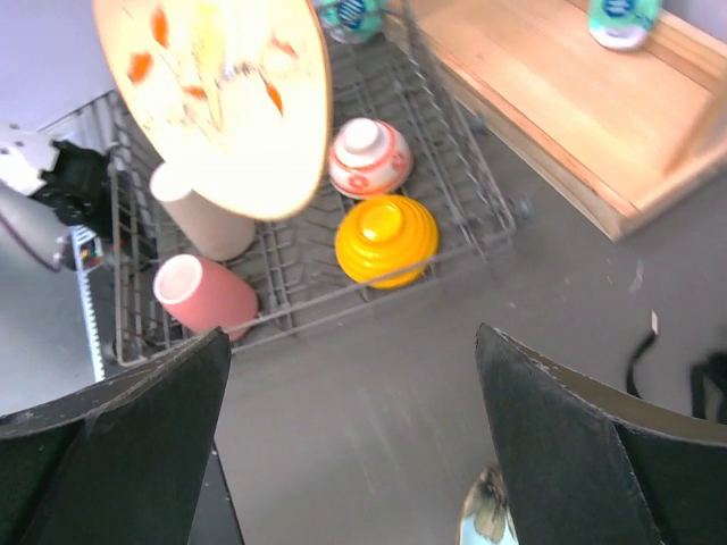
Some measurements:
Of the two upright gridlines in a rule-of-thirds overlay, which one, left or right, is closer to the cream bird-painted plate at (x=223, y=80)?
Left
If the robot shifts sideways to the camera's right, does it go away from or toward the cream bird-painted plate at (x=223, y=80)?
Away from
